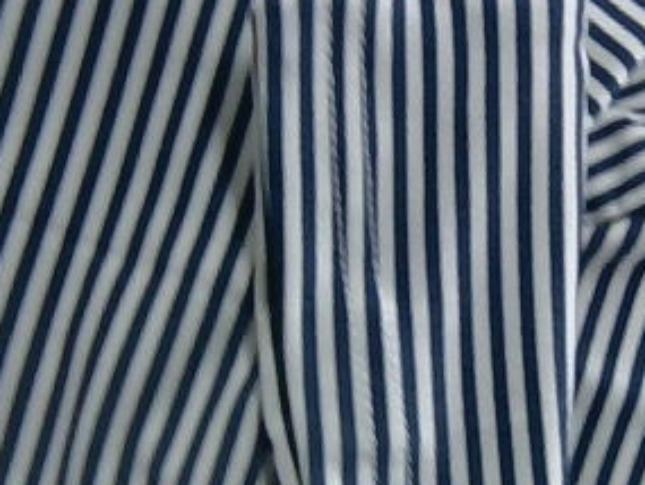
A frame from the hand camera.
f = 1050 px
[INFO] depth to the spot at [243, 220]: 21.0 cm
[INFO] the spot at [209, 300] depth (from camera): 20.7 cm
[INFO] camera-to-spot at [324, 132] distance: 20.6 cm
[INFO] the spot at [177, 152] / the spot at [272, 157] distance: 2.1 cm
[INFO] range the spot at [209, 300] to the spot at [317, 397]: 2.9 cm
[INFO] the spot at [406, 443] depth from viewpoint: 19.7 cm
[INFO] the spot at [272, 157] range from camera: 20.6 cm
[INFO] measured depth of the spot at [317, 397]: 19.7 cm
